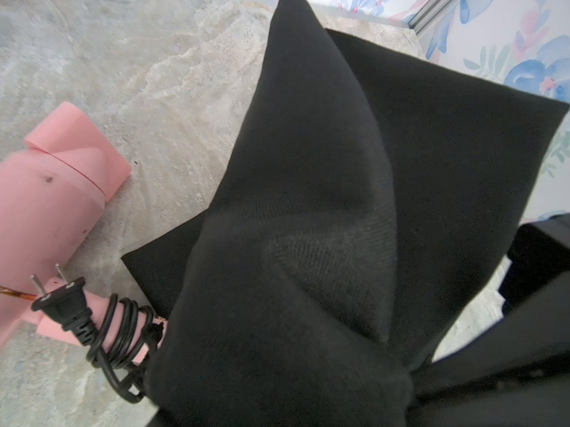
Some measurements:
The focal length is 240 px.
Lateral alignment with the pink hair dryer: which direction should the gripper move?
Left.
would the gripper's fingertips end up short of the black plug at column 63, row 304 after going 11 centimetres forward? (yes/no)
No.
With the wrist camera held in place, toward which side should the black plug be moved to centre it horizontally in the image?
Right.
Would a 10 centimetres forward shift leave the gripper's fingertips beyond the pink hair dryer? (yes/no)
Yes.
